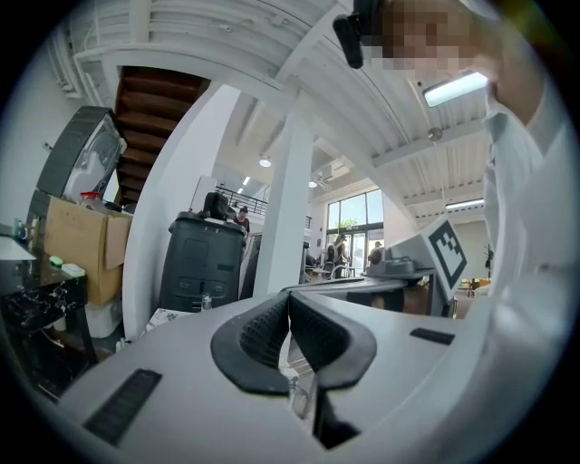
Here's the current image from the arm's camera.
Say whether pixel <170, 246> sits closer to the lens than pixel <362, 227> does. yes
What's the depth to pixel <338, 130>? 1.394 metres
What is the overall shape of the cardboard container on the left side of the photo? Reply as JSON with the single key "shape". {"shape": "box"}
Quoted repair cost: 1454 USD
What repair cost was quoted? 1454 USD
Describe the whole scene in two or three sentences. A wide fisheye view looks past a gripper with dark, ridged fingers into a bright indoor space with white walls and a white beamed ceiling. A cardboard box sits on the left near a wooden staircase, with a large dark bin-like container beyond it. A few people are in the background, and a person with a blurred face leans in at the upper right.
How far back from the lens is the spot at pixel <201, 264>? 0.796 metres
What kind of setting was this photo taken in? It was taken indoors, in a workshop-like space with a high ceiling.
